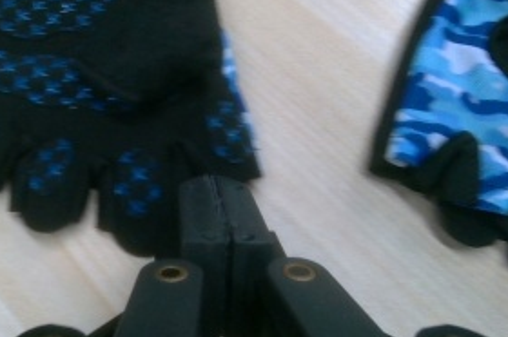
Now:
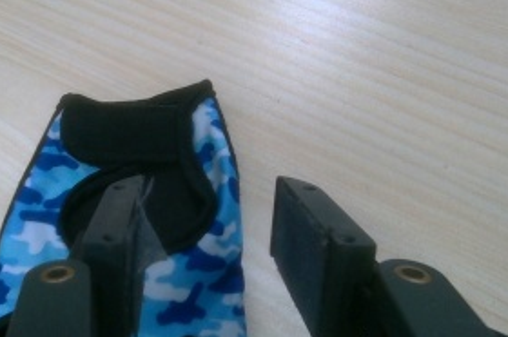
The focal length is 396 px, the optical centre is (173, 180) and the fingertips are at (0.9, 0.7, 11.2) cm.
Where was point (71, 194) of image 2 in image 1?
[494, 27]
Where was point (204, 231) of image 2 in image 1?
out of view
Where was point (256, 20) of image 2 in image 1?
out of view
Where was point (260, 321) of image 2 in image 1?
out of view
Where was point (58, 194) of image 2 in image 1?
[479, 24]
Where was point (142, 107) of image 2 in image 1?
out of view
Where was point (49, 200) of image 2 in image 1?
[469, 26]
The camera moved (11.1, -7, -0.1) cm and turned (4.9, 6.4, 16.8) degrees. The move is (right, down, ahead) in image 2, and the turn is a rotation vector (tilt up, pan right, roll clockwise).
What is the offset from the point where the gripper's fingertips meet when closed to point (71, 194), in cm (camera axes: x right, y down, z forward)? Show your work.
In image 1: (494, 27)
Lens distortion: small
With the camera's turn undone = (494, 27) rotated by (-4.9, -6.4, -16.8) degrees = (372, 3)
Shift in x = 372 - 71 = 301 px
Pixels from centre = 372 - 173 = 199 px
Depth = (focal length × move right - pixels from centre × move ahead) / shift = (396 × 11.1 - 199 × (-0.1)) / 301 = (4395.6 - (-19.9)) / 301 = 4415.5 / 301 = 14.7 cm
Right of the camera = (x - centre x) × depth / focal length = (71 - 173) × 14.7 / 396 = -3.8 cm
Down from the camera = (y - centre y) × depth / focal length = (194 - 180) × 14.7 / 396 = 0.5 cm
From the fingertips = (right, down, depth) - fingertips = (-3.8, 0.5, 14.7) - (0.9, 0.7, 11.2) = (-4.7, -0.2, 3.5) cm
Between the fingers? no
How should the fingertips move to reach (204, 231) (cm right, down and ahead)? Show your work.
In image 1: out of view, so can't triangulate
Depth by eye ≈ 14.1 cm
Right of the camera = (x - centre x) × depth / focal length = (204 - 173) × 14.1 / 396 = 1.1 cm
Down from the camera = (y - centre y) × depth / focal length = (231 - 180) × 14.1 / 396 = 1.8 cm
From the fingertips = (right, down, depth) - fingertips = (1.1, 1.8, 14.1) - (0.9, 0.7, 11.2) = (0.2, 1.1, 2.9) cm
Between the fingers? no
